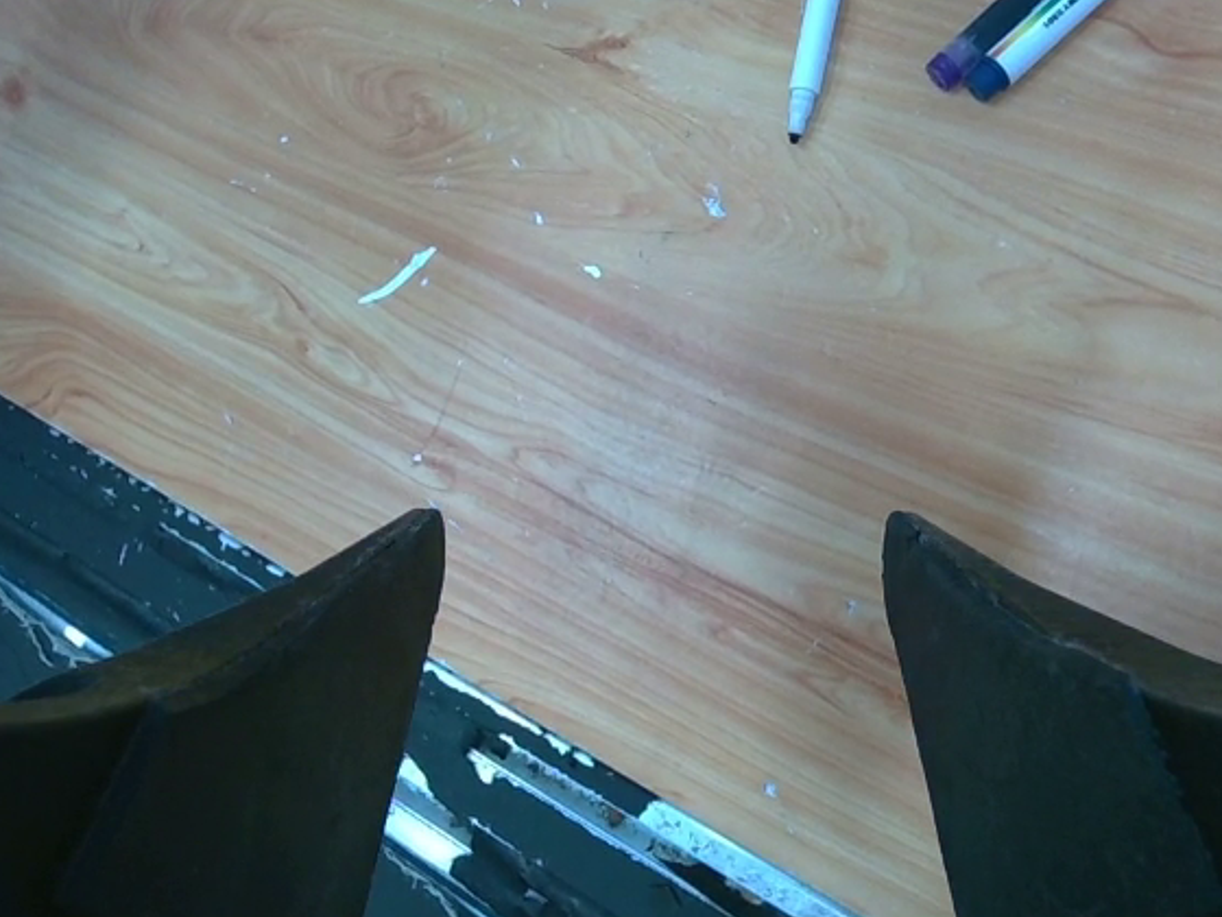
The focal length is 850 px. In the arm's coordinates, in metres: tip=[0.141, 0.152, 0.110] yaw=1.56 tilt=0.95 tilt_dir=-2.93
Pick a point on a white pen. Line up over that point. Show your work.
White pen: pixel (817, 44)
Going straight down, the gripper lands at: (748, 506)
Error right in the image ~ 0.022 m
Error up in the image ~ 0.132 m
Image right, in the arm's axes = (cos(yaw), sin(yaw)) = (cos(1.56), sin(1.56)) = (0.011, 1.000)
Image up, in the arm's axes = (-sin(yaw), cos(yaw)) = (-1.000, 0.011)
Move = error right * image right + error up * image up = 0.022 * (0.011, 1.000) + 0.132 * (-1.000, 0.011) = (-0.132, 0.023) m
Goal = tip + move = (0.141, 0.152) + (-0.132, 0.023) = (0.009, 0.175) m
Distance to move = sqrt((-0.132)**2 + 0.023**2) = 0.134 m
Lined up before moving (within 0.02 m)? 0.134 >= 0.02, so no
